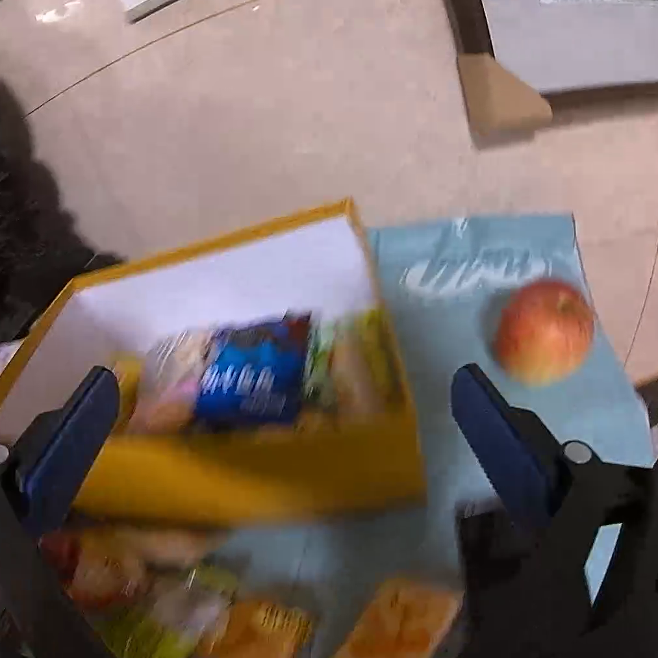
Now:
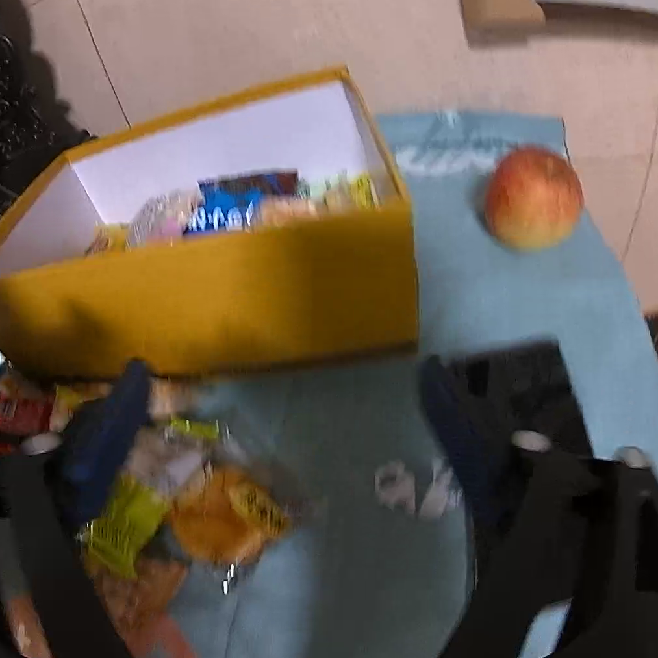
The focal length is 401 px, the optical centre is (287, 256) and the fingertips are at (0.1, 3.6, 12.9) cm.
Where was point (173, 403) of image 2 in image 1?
[194, 551]
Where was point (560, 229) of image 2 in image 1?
[571, 366]
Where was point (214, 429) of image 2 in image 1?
[235, 575]
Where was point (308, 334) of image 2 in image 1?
[322, 499]
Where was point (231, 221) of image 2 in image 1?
[243, 379]
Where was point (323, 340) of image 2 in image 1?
[336, 502]
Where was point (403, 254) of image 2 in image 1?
[407, 451]
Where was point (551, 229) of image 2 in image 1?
[561, 368]
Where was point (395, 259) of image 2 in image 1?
[400, 450]
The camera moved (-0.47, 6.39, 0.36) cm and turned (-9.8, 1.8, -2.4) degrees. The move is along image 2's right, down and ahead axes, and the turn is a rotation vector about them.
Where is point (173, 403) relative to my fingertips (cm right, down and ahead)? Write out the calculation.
Same point in image 1: (194, 551)
Lens distortion: too large to triangulate
Depth ≈ 22.8 cm
Right of the camera ≈ -7.0 cm
Down from the camera ≈ 9.0 cm
From the fingertips = (right, down, depth) − fingertips = (-7.0, 9.0, 22.8) − (0.1, 3.6, 12.9) = (-7.1, 5.4, 9.9) cm
Would the fingertips close on that exact spot? no
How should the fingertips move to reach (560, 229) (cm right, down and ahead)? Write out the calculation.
Same point in image 1: (571, 366)
Lens distortion: too large to triangulate
Depth ≈ 23.5 cm
Right of the camera ≈ 19.4 cm
Down from the camera ≈ -1.9 cm
From the fingertips = (right, down, depth) − fingertips = (19.4, -1.9, 23.5) − (0.1, 3.6, 12.9) = (19.3, -5.5, 10.6) cm
Would the fingertips close on that exact spot? no
